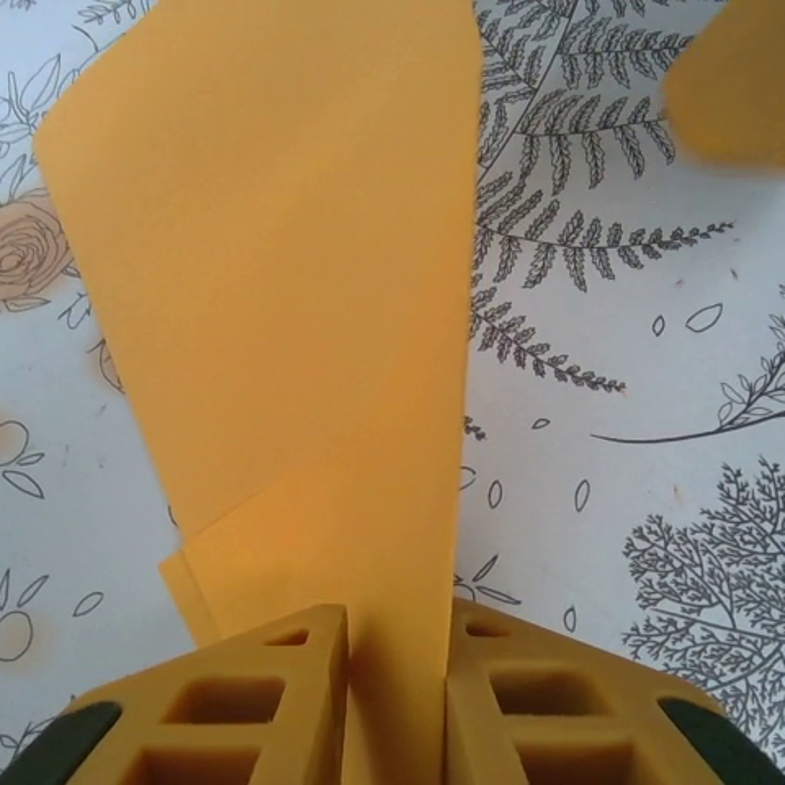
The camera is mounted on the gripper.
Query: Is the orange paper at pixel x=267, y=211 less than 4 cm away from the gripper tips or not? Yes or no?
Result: No.
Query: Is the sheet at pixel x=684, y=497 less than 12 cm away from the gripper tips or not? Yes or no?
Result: Yes.
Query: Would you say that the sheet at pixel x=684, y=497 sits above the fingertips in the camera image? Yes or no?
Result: Yes.
